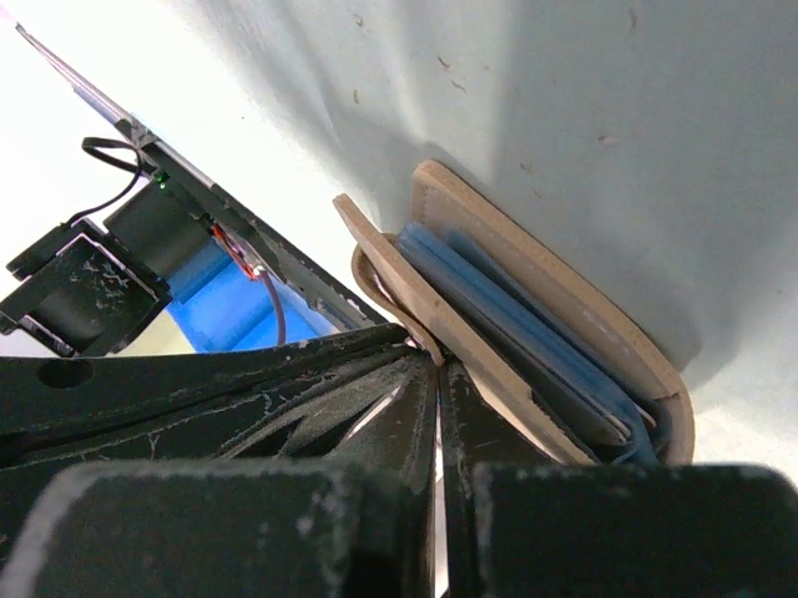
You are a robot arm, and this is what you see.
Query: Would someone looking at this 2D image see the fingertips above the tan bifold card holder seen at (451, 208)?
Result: no
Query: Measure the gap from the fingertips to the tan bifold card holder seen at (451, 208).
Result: 64 mm
